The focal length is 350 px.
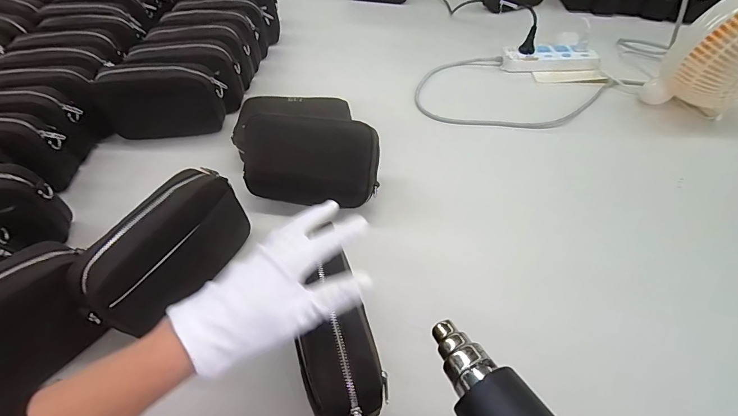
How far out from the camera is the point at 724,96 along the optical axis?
581 mm

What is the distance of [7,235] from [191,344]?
1.260 ft

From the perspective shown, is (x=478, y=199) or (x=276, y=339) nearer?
(x=276, y=339)

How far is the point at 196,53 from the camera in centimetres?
61.4

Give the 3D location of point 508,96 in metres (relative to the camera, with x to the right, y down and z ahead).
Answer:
(0.280, -0.224, 0.707)

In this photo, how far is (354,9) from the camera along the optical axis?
0.999 m

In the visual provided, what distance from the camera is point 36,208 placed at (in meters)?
0.460

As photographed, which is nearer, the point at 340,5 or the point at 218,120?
the point at 218,120

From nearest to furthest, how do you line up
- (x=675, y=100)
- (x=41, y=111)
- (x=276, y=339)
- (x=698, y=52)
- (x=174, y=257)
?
(x=276, y=339)
(x=174, y=257)
(x=41, y=111)
(x=698, y=52)
(x=675, y=100)

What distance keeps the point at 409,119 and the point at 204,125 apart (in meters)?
0.390

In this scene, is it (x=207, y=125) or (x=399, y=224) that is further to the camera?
(x=207, y=125)

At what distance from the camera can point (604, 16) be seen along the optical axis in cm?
93.1

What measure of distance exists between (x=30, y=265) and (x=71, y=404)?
216 millimetres

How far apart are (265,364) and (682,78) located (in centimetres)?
82.2

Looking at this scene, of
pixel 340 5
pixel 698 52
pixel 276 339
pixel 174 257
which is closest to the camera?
pixel 276 339

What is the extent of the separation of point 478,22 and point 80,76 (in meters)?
0.880

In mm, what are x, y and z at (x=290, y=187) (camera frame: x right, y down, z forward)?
(-112, -29, 500)

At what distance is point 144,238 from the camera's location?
36.9cm

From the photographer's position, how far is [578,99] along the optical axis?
688mm

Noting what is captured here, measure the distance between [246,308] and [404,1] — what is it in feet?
3.363

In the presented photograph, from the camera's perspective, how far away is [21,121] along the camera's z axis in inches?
20.22

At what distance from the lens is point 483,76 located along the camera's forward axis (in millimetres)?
753

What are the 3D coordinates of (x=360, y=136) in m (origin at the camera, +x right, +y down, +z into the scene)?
(-0.012, -0.097, 0.479)
